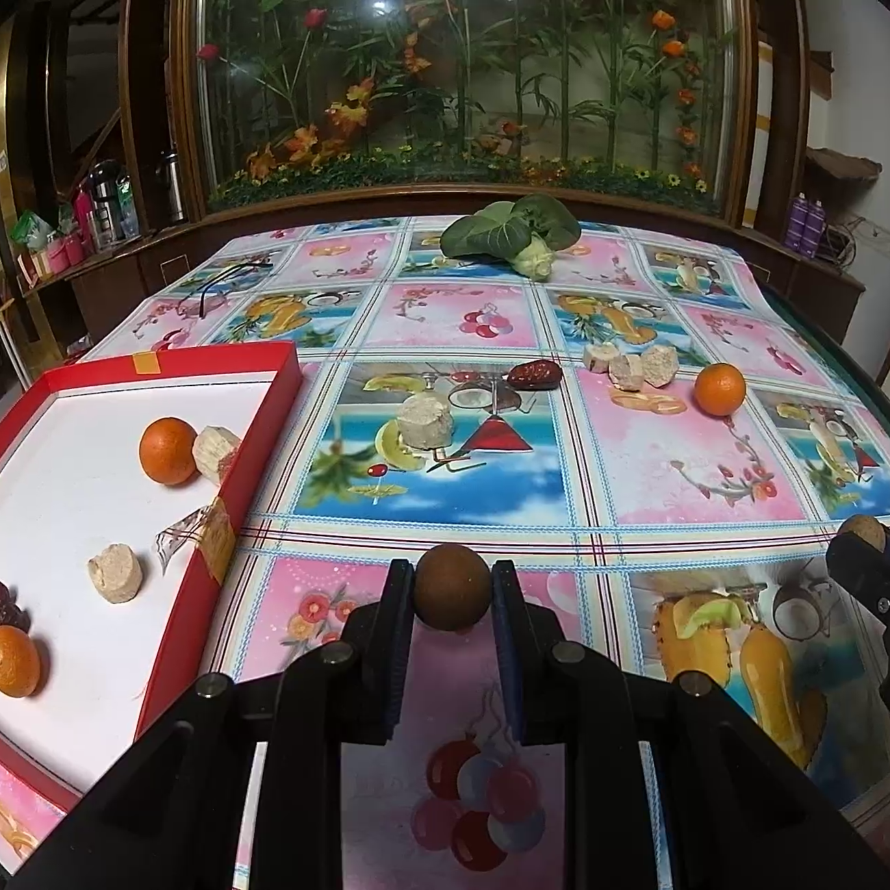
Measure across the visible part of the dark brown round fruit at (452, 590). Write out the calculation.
Actual size ≈ 2.5 cm
Edge pixels: (447, 631), (458, 544)
Size in pixels = √((458 − 447)² + (631 − 544)²) = 88 px
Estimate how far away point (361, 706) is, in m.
0.069
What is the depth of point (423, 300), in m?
0.346
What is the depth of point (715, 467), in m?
0.199
